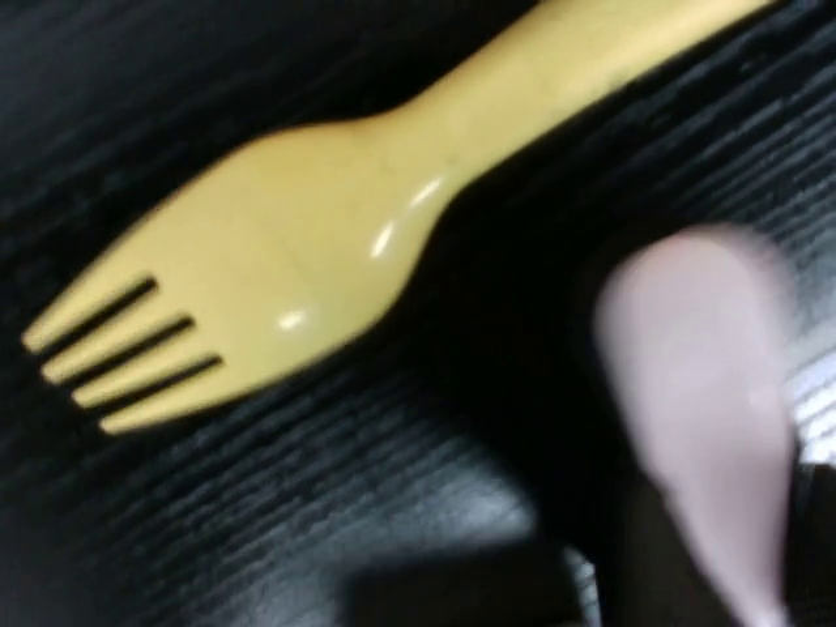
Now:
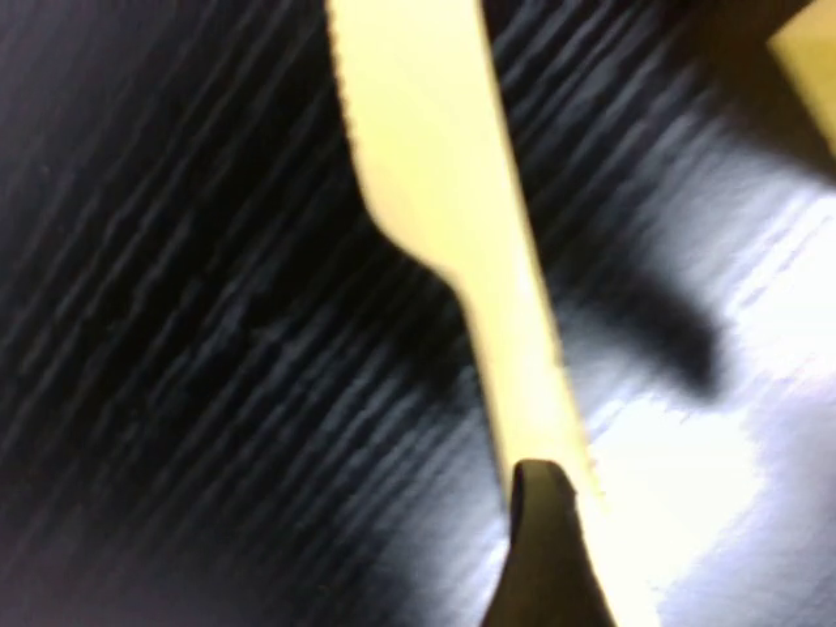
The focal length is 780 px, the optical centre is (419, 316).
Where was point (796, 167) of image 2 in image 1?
out of view
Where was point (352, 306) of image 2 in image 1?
out of view
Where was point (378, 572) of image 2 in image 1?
out of view
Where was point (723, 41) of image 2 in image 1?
out of view
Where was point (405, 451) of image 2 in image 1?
out of view
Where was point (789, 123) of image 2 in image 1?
out of view
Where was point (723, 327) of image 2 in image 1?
out of view
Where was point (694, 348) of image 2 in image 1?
out of view
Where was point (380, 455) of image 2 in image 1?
out of view
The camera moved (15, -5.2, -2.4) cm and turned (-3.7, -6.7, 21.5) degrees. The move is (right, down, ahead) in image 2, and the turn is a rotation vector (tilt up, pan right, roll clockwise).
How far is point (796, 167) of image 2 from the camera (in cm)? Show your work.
Same point in image 1: out of view, so can't triangulate
Depth ≈ 12.1 cm
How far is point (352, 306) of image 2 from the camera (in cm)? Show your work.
Same point in image 1: out of view, so can't triangulate
Depth ≈ 12.4 cm
